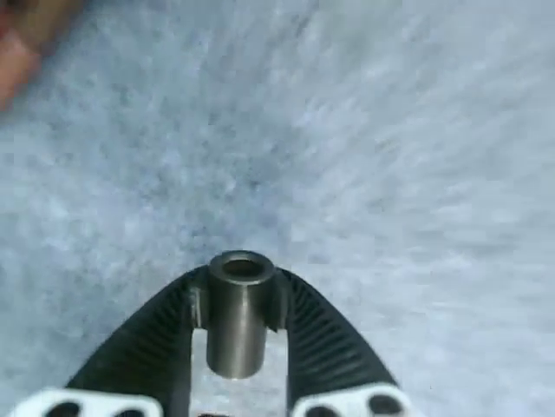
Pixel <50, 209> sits 130 mm from the camera.
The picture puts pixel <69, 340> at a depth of 153 mm.
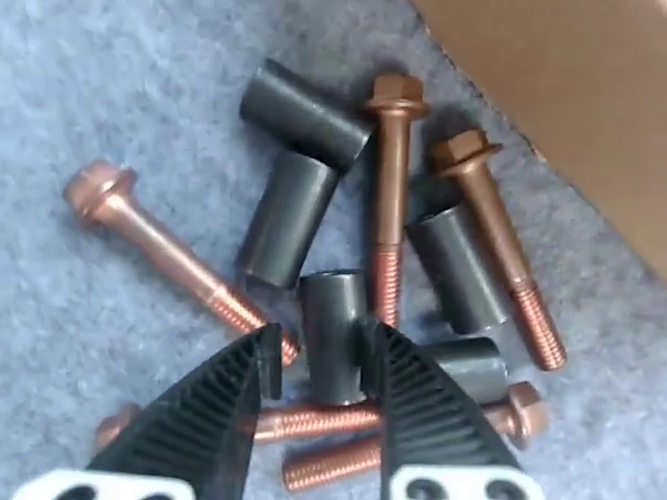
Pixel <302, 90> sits 123 mm from the camera.
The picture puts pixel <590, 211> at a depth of 135 mm.
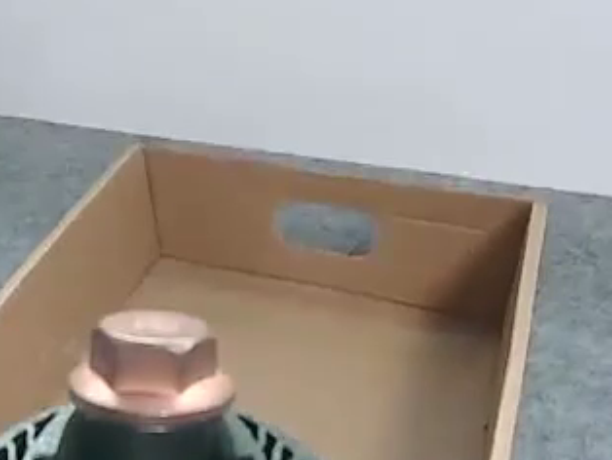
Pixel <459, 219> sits 386 mm from the camera.
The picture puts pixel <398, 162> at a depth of 522 mm.
